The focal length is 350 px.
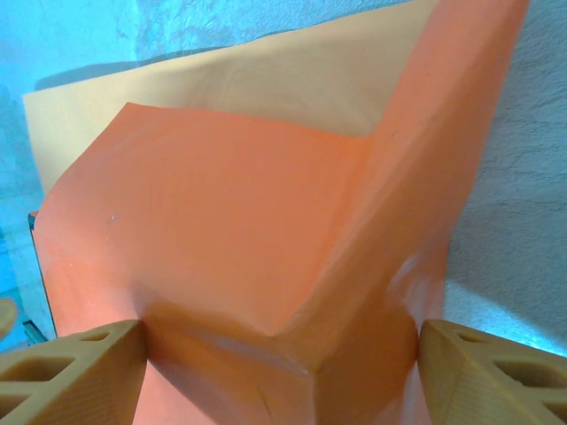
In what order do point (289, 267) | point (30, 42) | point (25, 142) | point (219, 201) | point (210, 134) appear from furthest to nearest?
point (25, 142)
point (30, 42)
point (210, 134)
point (219, 201)
point (289, 267)

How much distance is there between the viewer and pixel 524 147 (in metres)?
0.087

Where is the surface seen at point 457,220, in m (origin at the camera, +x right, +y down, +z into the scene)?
(0.051, 0.003, 0.101)

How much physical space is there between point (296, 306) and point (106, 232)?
7.0 cm

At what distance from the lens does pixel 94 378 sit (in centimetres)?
6.9

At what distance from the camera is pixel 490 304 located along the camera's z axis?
10.1cm

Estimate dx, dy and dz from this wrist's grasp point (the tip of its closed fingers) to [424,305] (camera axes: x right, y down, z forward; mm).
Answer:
(41, -6, 7)

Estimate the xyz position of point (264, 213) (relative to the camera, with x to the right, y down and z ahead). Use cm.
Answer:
(-0.4, 0.1, 8.8)

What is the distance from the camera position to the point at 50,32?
0.826 ft

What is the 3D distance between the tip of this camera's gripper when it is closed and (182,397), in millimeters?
33

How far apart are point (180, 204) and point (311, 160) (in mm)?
40

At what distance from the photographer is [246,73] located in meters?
0.139

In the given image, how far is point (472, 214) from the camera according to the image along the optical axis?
9.8cm

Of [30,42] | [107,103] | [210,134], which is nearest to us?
[210,134]

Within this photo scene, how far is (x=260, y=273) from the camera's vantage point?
0.078 m

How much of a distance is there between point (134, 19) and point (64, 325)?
15.3cm

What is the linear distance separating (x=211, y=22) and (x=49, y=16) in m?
0.179

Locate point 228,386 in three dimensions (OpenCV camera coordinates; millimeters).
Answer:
(-12, 40, 79)

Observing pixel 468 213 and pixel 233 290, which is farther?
pixel 468 213

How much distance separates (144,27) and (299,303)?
6.70 inches

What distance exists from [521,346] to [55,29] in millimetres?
314

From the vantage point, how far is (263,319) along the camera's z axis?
0.071 meters

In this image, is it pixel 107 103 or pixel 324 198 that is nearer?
pixel 324 198

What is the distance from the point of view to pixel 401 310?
8.8cm

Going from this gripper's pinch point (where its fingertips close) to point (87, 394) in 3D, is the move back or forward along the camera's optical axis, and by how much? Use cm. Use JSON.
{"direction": "back", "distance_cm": 2.7}

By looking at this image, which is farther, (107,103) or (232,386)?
(107,103)

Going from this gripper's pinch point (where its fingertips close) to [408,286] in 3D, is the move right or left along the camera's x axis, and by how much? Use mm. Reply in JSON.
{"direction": "right", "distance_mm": 32}
